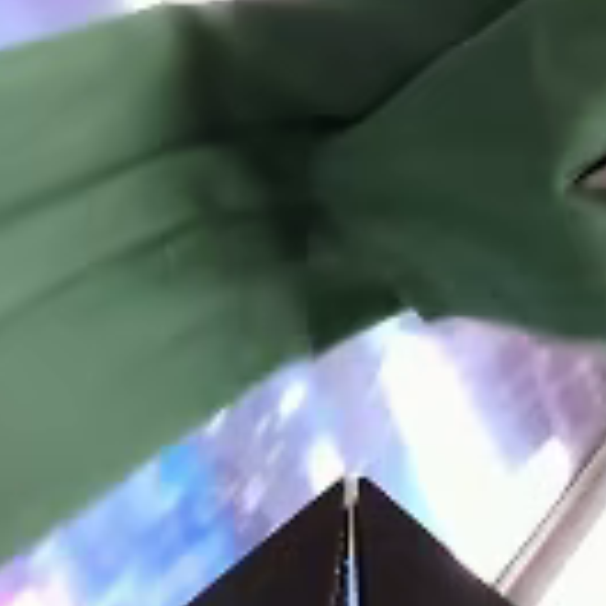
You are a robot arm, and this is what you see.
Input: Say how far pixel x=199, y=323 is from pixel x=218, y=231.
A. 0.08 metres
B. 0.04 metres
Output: B
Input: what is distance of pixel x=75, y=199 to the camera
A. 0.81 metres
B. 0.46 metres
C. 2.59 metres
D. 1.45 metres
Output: B
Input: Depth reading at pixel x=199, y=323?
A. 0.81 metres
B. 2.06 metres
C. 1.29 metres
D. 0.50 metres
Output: D
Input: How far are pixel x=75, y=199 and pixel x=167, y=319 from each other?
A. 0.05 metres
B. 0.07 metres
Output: B
